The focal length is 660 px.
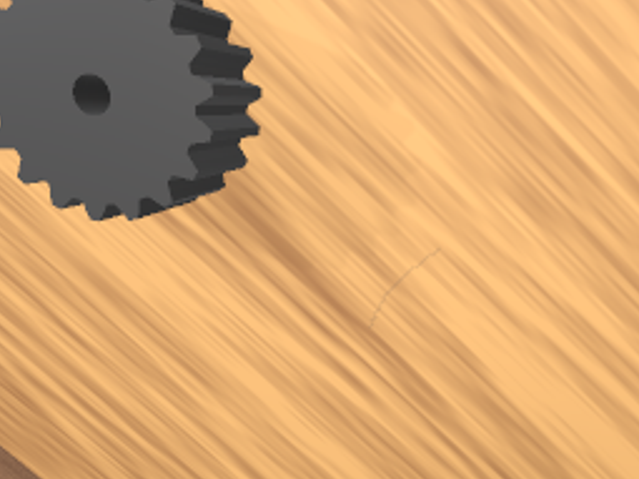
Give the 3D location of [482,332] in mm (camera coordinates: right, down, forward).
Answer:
(32, 18, 125)

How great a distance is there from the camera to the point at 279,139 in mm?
128

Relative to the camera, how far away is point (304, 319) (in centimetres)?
13.4

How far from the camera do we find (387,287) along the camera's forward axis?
0.420ft

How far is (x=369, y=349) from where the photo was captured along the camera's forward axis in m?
0.132

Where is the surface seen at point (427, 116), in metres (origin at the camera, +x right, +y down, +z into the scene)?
(0.020, -0.022, 0.120)

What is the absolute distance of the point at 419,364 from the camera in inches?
5.09

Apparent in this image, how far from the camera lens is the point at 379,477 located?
0.137 m

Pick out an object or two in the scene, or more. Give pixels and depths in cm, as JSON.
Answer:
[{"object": "gear", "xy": [141, 76], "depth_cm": 10.9}]

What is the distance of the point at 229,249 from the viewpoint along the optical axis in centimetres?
13.5

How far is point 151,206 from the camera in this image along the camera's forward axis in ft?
0.385
